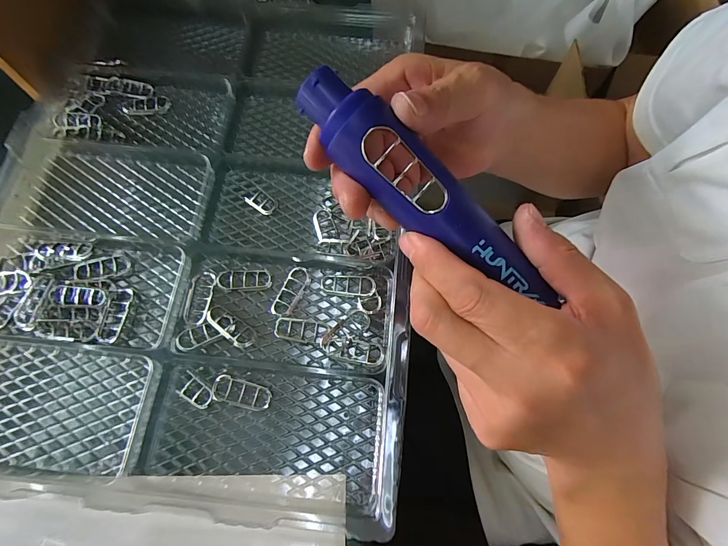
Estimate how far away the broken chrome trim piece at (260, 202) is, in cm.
38.2
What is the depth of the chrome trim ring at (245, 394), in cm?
31.7
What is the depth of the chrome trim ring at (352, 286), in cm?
35.2
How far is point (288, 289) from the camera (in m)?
0.345
